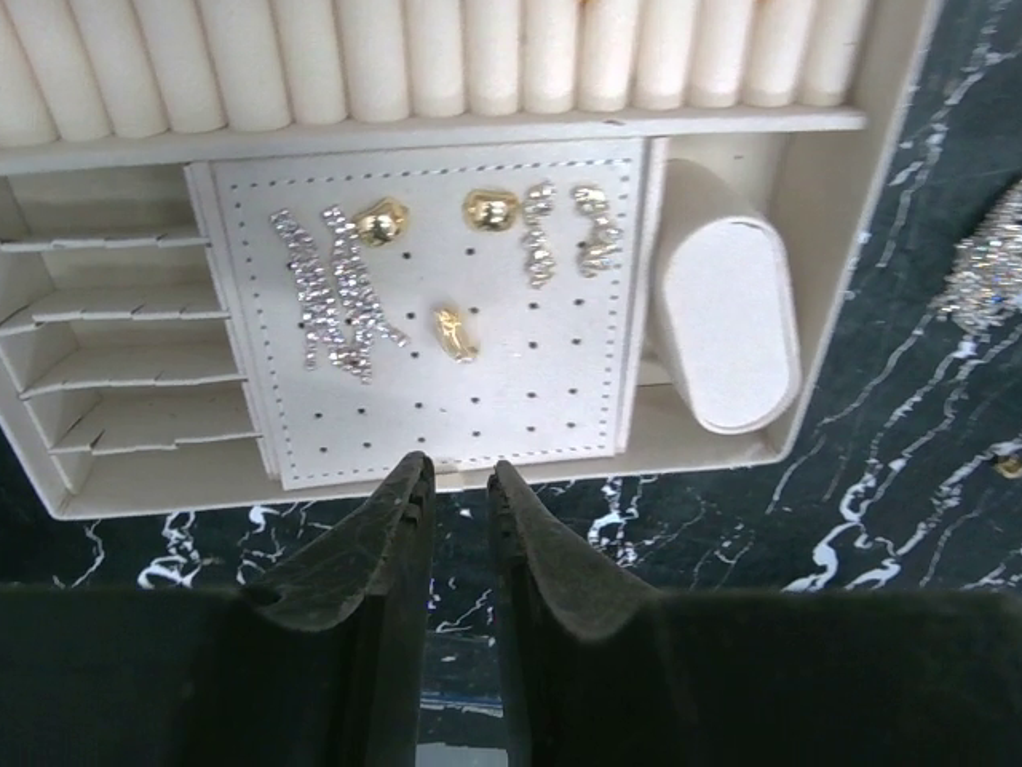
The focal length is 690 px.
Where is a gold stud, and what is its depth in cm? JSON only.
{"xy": [384, 222], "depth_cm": 16.6}
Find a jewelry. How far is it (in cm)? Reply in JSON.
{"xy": [601, 246], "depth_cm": 17.4}
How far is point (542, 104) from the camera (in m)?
0.161
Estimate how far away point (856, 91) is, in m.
0.163
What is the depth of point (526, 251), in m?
0.175
